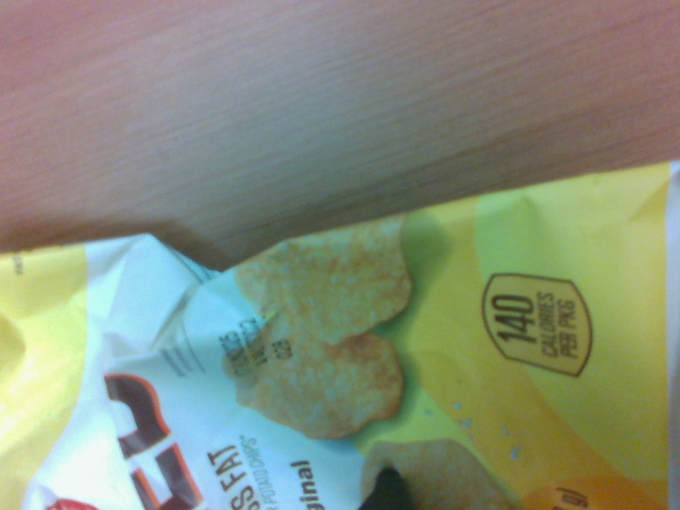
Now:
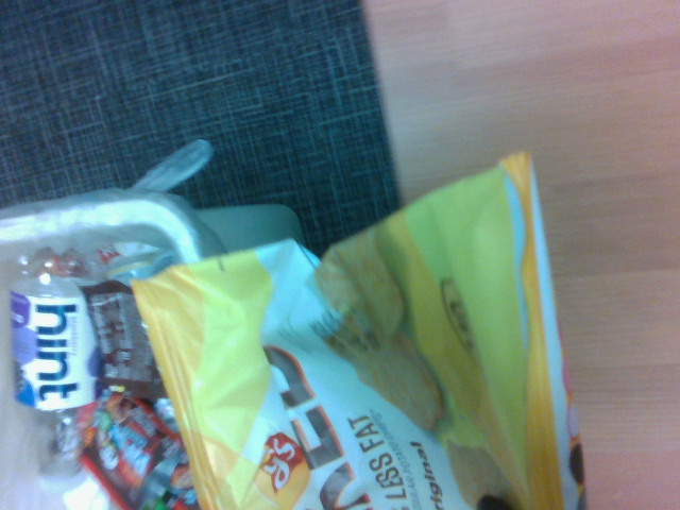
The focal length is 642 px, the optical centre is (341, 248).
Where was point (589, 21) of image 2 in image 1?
out of view
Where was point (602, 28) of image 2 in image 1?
out of view
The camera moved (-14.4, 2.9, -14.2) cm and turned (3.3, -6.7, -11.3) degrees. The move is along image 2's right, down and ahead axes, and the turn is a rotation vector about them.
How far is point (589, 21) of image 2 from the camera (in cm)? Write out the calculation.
In image 1: out of view, so can't triangulate
Estimated depth ≈ 28.0 cm
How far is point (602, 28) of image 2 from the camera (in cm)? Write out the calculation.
In image 1: out of view, so can't triangulate
Estimated depth ≈ 27.9 cm
